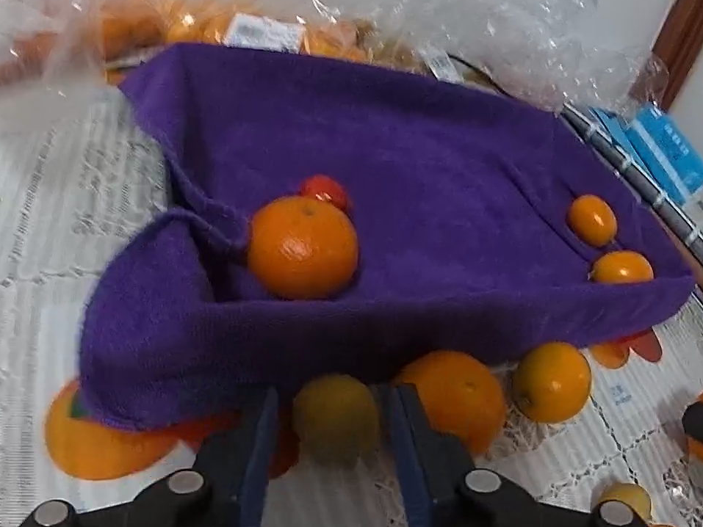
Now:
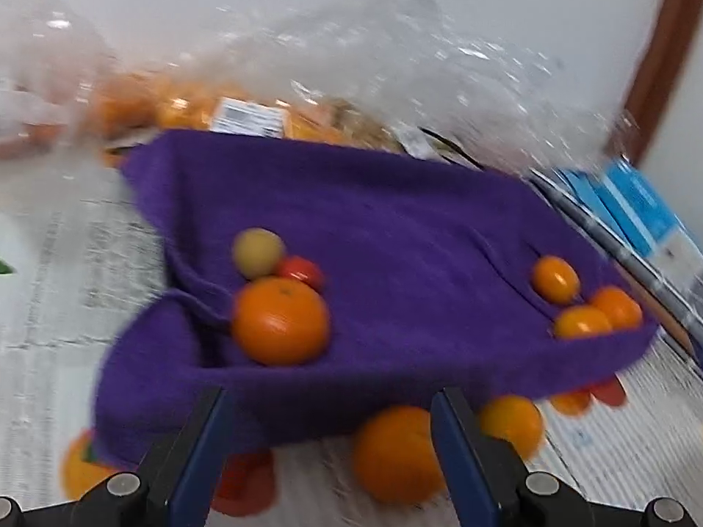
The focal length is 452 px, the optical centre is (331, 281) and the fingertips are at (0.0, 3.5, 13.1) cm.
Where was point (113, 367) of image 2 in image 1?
[105, 303]
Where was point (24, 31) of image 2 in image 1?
out of view
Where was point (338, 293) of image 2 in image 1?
[365, 218]
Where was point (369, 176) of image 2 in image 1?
[394, 98]
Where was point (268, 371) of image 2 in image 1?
[288, 305]
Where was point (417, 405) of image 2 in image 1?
[459, 351]
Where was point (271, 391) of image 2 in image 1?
[292, 329]
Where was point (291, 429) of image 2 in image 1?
[316, 374]
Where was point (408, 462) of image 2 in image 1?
[458, 415]
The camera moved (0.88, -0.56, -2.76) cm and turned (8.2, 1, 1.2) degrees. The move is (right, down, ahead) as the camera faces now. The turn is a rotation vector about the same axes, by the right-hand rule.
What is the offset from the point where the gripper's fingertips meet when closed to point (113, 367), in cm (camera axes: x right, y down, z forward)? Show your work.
Match in image 1: (105, 303)
Lens distortion: too large to triangulate
Estimated depth ≈ 14.0 cm
Right of the camera ≈ -7.5 cm
Down from the camera ≈ 3.0 cm
Offset = (right, down, depth) - fingertips = (-7.5, 3.0, 14.0) - (0.0, 3.5, 13.1) = (-7.5, -0.5, 0.9) cm
Would closing now pinch that exact spot? no
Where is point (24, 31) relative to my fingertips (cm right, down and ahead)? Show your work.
Match in image 1: out of view, so can't triangulate
Estimated depth ≈ 17.3 cm
Right of the camera ≈ -16.6 cm
Down from the camera ≈ -13.5 cm
Offset = (right, down, depth) - fingertips = (-16.6, -13.5, 17.3) - (0.0, 3.5, 13.1) = (-16.6, -17.0, 4.2) cm
Would closing now pinch that exact spot? no
